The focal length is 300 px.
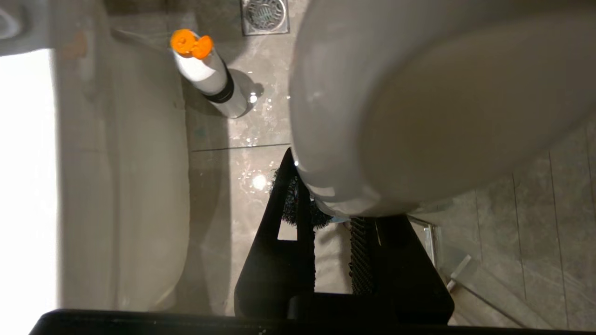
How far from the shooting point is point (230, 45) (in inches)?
25.67

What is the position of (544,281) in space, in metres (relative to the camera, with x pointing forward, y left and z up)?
(0.574, -0.473, -0.222)

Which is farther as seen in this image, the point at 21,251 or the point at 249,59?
the point at 249,59

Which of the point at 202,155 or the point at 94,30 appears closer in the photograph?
the point at 94,30

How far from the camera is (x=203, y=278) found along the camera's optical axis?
2.037ft

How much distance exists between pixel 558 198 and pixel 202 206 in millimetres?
714

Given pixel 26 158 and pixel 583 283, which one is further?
pixel 583 283

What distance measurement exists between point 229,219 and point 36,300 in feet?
1.378

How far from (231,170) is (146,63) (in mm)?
252

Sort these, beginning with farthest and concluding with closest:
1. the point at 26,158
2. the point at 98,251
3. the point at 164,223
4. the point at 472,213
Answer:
1. the point at 472,213
2. the point at 164,223
3. the point at 98,251
4. the point at 26,158

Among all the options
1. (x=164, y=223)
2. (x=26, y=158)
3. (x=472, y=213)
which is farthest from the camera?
(x=472, y=213)

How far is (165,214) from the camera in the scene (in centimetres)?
51.0

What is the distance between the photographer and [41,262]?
212 mm

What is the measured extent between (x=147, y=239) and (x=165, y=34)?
447 mm

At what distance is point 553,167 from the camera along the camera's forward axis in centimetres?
59.0

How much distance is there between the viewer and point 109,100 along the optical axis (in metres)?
0.312

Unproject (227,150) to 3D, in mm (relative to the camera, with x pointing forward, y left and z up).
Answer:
(637, 153, 35)

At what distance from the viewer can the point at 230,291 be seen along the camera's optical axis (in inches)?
24.18

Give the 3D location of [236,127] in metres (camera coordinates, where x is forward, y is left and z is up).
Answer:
(0.640, 0.135, 0.084)

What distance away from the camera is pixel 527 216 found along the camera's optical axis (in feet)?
1.911

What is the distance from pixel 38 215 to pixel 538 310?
0.784m

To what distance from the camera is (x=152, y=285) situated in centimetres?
46.8

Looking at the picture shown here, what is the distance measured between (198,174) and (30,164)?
1.395ft
